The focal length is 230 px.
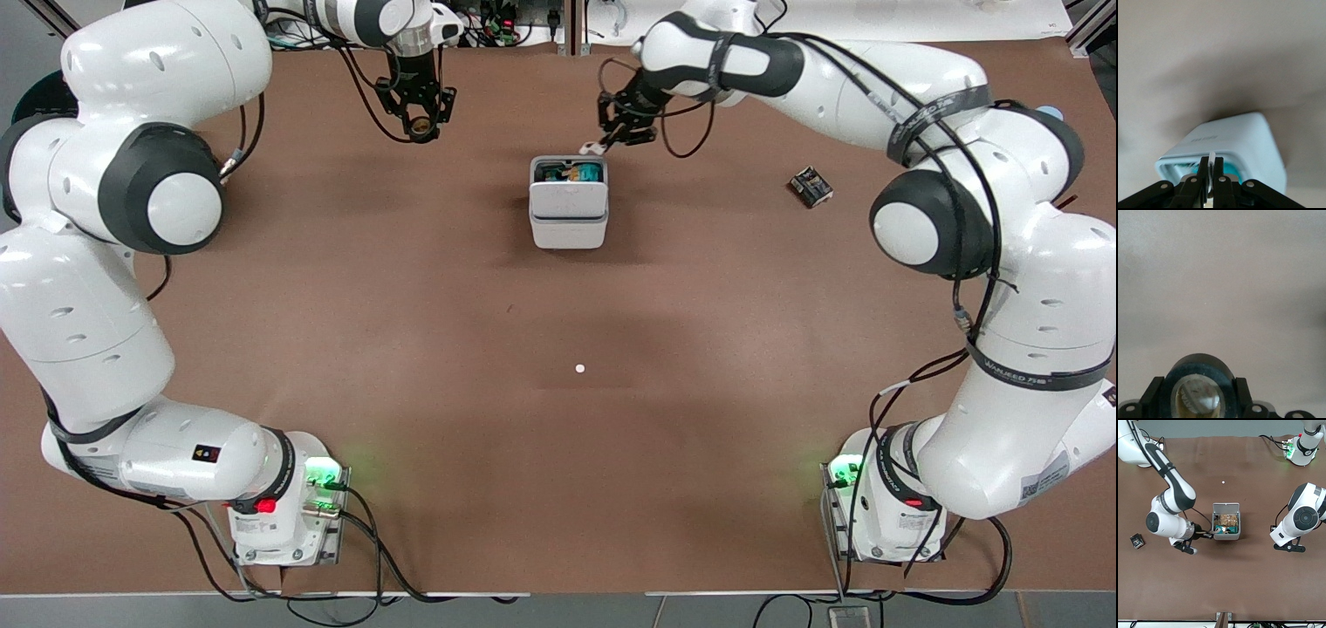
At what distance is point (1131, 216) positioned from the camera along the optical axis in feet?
0.958

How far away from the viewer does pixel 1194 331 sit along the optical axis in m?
0.346

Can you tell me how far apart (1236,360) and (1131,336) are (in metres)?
0.172

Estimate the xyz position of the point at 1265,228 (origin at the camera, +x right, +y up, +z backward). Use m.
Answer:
(0.056, 0.109, -0.289)

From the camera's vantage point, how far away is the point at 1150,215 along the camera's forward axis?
0.290m

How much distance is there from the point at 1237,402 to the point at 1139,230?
0.258 m

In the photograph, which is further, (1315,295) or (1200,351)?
(1200,351)

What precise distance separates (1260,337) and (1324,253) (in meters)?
0.143

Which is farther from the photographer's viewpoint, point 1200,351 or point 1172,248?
point 1200,351

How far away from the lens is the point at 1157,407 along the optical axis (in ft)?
0.459

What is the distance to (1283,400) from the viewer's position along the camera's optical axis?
381mm

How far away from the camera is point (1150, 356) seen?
0.366 meters

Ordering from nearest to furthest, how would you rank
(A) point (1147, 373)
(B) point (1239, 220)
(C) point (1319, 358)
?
(B) point (1239, 220) < (C) point (1319, 358) < (A) point (1147, 373)

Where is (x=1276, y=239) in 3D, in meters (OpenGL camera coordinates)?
(0.070, 0.097, -0.293)

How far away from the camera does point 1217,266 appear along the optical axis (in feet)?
1.013

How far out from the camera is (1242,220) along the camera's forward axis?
0.287 m

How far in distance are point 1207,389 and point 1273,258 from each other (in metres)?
0.209

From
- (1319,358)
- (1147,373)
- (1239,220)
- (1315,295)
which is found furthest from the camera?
(1147,373)

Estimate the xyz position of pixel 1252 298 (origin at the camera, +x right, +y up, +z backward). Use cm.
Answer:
(4.4, 2.2, -32.2)

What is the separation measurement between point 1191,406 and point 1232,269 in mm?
200

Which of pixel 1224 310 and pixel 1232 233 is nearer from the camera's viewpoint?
pixel 1232 233

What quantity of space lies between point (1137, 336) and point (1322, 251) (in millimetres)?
295

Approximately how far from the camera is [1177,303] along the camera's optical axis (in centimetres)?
33.1
